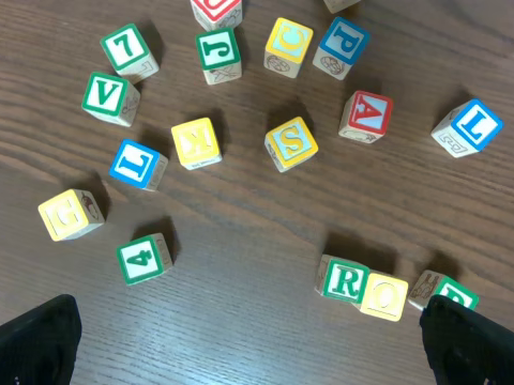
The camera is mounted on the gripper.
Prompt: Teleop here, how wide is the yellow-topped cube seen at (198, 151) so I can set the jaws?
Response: Looks like 3.0cm.

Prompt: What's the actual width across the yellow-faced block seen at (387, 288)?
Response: It measures about 2.9cm.

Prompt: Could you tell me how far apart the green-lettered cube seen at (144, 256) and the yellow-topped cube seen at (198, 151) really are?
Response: About 8.7cm apart.

